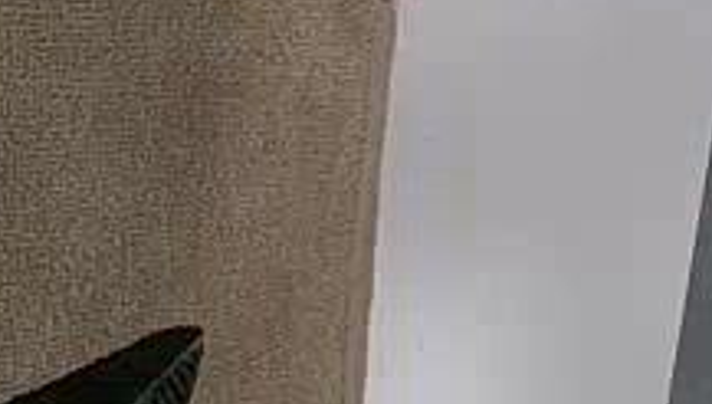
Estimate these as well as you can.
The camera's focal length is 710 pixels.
<question>Please determine how far apart the spot at (556,221) and the spot at (283,267) are.
A. 8.2 in
B. 5.1 in</question>
<answer>B. 5.1 in</answer>
<question>With the spot at (283,267) as zero, what's the depth of the spot at (710,77)?
A. 7.0 in
B. 3.3 in
C. 31.5 in
D. 14.9 in</question>
<answer>B. 3.3 in</answer>
<question>What is the depth value of the spot at (625,60)?
A. 20.3 in
B. 12.1 in</question>
<answer>B. 12.1 in</answer>
